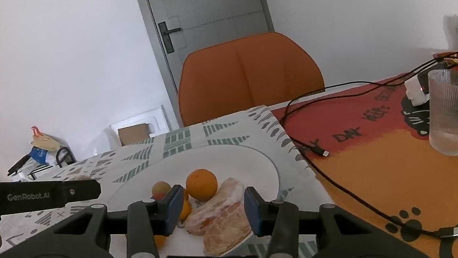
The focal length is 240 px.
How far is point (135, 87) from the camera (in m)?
1.69
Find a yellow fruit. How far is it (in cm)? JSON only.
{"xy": [161, 187], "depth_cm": 29.7}
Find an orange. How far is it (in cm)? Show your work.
Pixel: (201, 183)
Opposite edges: (191, 195), (213, 173)
Size in the image = sqrt((213 - 191)^2 + (195 - 173)^2) = 31 px
Real size: about 3.7 cm
Distance from the camera = focal length * real size / size in the image = 240 * 3.7 / 31 = 28.6 cm
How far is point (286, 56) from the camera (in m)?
0.74
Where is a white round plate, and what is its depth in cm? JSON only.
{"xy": [245, 164], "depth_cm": 28.6}
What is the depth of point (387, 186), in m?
0.21
